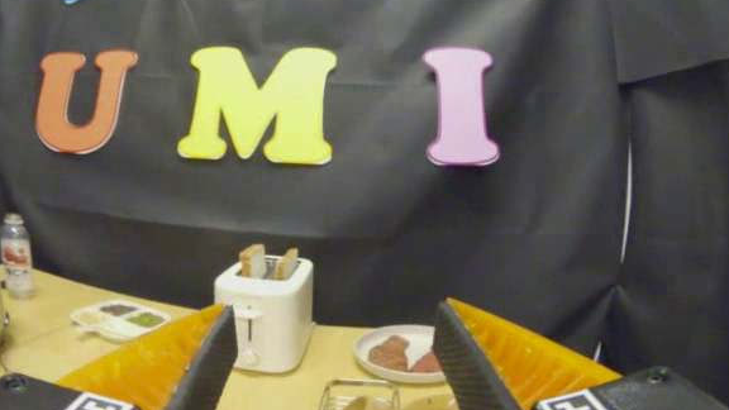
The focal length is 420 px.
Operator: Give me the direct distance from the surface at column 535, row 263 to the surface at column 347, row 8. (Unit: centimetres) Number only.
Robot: 83.8
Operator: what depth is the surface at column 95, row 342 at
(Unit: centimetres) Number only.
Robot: 53.9
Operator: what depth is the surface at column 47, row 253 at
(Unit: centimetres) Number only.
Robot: 83.9
